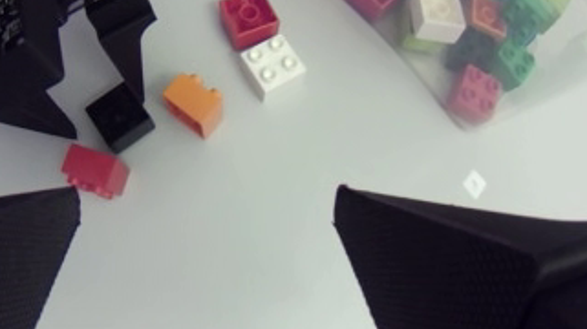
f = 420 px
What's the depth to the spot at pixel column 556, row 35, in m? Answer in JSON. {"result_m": 0.159}
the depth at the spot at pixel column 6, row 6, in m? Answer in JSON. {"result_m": 0.111}
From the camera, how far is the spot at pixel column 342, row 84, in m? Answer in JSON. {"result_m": 0.284}
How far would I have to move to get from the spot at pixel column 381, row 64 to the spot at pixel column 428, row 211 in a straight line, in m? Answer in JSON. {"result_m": 0.232}
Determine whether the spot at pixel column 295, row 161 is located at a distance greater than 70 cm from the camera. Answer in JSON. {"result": false}
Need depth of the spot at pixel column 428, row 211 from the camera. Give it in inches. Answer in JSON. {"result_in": 3.0}
